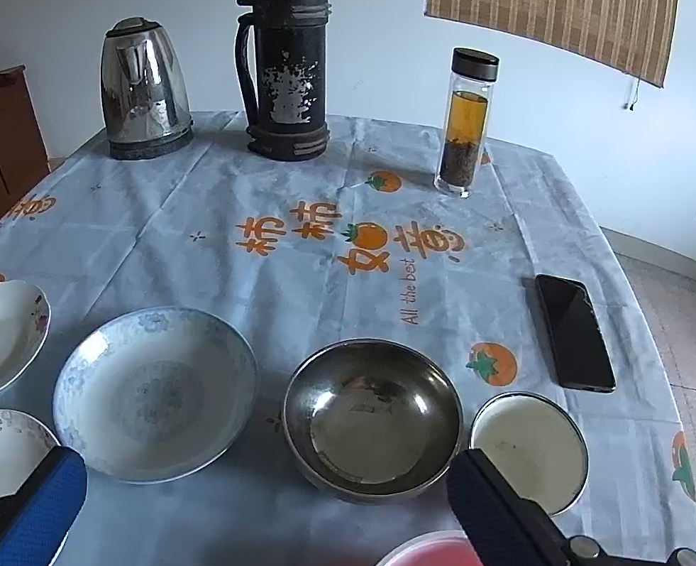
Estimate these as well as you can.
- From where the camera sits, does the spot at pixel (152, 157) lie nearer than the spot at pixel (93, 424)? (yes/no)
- No
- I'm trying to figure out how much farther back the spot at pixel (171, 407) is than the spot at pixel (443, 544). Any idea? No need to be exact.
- 10cm
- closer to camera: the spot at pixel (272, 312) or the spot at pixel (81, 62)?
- The spot at pixel (272, 312)
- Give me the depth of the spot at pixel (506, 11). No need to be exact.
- 153cm
